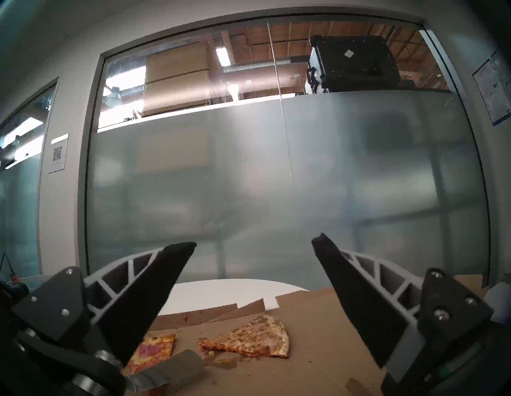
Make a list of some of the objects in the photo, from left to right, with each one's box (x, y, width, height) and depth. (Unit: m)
1. pizza slice: [127, 334, 48, 39], 0.353 m
2. cardboard pizza box: [147, 275, 337, 121], 0.318 m
3. pizza slice: [198, 314, 91, 44], 0.397 m
4. black plastic case: [307, 35, 94, 58], 1.188 m

